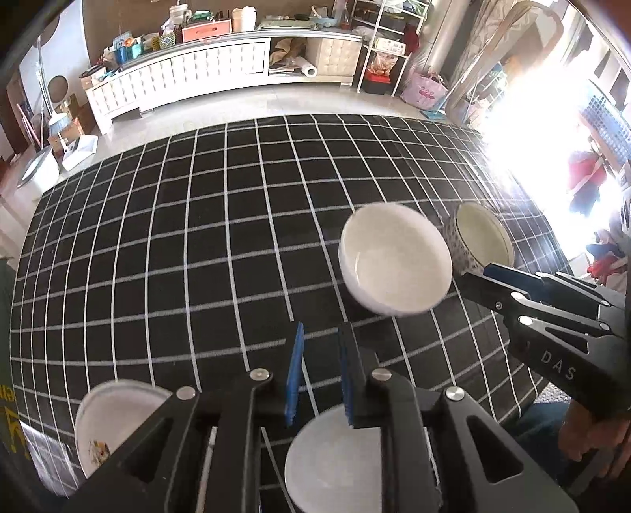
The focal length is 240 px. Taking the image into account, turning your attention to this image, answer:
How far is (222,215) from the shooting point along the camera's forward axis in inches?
10.49

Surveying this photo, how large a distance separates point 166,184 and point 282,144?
0.184 meters

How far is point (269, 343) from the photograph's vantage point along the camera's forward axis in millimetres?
214

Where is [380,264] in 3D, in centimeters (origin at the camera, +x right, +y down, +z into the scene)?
(6.4, 0.0, 24.8)

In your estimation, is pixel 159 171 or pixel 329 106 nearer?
pixel 159 171

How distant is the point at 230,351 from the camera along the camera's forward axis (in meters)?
0.205

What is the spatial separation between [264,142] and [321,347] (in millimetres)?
303

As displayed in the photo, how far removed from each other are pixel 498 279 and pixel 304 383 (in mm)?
188

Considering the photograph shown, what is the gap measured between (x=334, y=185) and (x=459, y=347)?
10.23 inches

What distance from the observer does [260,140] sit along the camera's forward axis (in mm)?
334

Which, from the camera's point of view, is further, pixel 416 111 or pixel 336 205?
pixel 416 111

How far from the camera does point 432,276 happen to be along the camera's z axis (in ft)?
0.729

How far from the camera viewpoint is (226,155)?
0.311 meters

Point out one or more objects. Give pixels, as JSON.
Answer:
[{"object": "white plate", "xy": [327, 462]}, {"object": "patterned plate", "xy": [107, 418]}]

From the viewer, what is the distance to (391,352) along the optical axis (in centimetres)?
22.7

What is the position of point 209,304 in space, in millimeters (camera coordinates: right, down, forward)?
(-110, 40, 221)

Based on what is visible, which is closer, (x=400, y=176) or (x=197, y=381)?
(x=197, y=381)

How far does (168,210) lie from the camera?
25.8 cm
